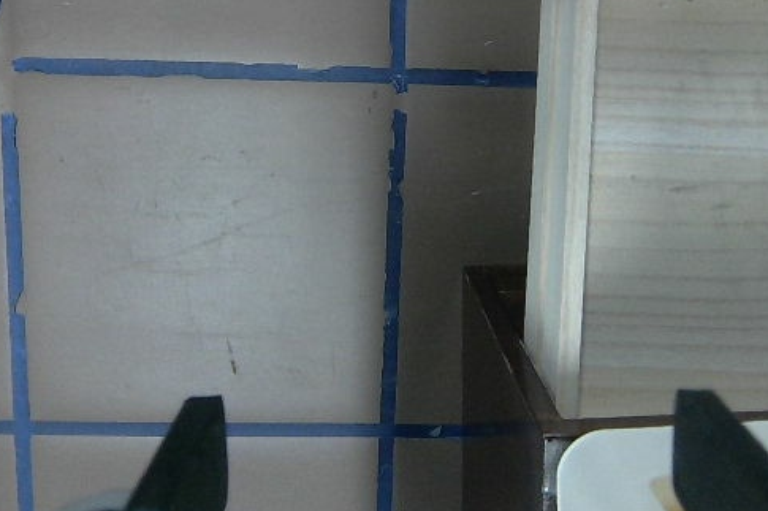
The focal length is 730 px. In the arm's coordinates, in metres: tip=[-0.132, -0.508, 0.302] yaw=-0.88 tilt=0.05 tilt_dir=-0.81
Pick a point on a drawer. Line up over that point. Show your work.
Drawer: at (716, 165)
Spot straight below the gripper: (386, 187)
Gap right in the picture ≈ 0.156 m
Gap up in the picture ≈ 0.025 m
Picture right, in the arm's axes = (cos(yaw), sin(yaw)) = (cos(-0.88), sin(-0.88)) = (0.637, -0.771)
Picture up, in the arm's axes = (-sin(yaw), cos(yaw)) = (0.771, 0.637)
Move = gap right × picture right + gap up × picture up = 0.156 × (0.637, -0.771) + 0.025 × (0.771, 0.637) = (0.119, -0.104) m
Target = tip + move = (-0.132, -0.508) + (0.119, -0.104) = (-0.013, -0.612) m
Length of the move = √(0.119² + (-0.104)²) = 0.158 m
Already lined up (within 0.02 m)? 0.158 ≥ 0.02, so no
